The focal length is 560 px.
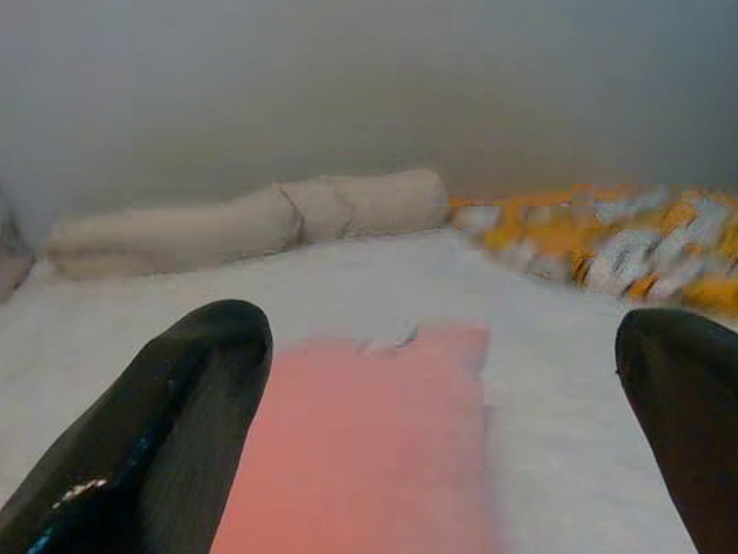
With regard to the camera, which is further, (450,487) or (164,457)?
(450,487)

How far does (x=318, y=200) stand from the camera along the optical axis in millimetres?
1190

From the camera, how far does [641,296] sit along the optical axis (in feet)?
2.576

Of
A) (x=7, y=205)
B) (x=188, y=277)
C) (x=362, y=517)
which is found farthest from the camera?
(x=7, y=205)

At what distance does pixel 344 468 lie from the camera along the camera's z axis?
0.957 ft

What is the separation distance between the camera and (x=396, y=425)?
0.331 metres

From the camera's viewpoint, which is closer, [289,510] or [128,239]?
[289,510]

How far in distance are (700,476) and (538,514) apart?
1.258 feet

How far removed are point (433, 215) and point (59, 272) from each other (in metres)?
0.748

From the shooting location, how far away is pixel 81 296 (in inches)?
39.30

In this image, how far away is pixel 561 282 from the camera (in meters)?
0.874

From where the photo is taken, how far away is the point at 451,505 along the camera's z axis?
0.931ft

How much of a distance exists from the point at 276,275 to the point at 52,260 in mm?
432

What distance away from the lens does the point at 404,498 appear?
0.279m

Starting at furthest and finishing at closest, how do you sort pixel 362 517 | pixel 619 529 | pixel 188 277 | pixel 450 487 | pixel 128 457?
pixel 188 277, pixel 619 529, pixel 450 487, pixel 362 517, pixel 128 457

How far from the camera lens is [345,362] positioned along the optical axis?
393 millimetres

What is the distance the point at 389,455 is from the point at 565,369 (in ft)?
1.260

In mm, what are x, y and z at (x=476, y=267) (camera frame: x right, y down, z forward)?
(187, -16, 976)

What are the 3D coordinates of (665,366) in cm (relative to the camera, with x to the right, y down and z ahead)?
(4.6, 1.4, 8.5)

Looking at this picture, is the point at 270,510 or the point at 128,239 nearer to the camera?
the point at 270,510

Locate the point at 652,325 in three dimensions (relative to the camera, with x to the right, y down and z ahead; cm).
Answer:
(4.7, 0.8, 9.2)

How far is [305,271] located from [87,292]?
14.94 inches

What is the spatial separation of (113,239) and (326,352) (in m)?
0.790
